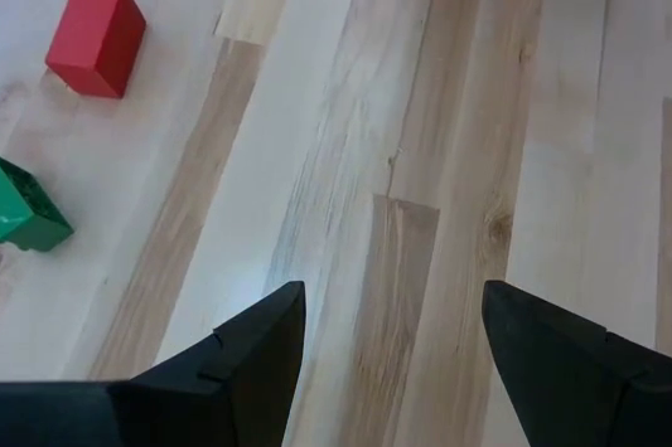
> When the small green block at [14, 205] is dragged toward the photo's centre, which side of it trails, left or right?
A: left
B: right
A
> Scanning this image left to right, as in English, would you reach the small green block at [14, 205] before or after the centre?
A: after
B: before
B
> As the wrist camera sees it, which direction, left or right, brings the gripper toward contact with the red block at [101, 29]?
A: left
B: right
A
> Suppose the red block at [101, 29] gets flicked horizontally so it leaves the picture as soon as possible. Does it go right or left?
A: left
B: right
A
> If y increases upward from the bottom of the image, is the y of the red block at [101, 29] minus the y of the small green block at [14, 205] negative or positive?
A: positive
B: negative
A
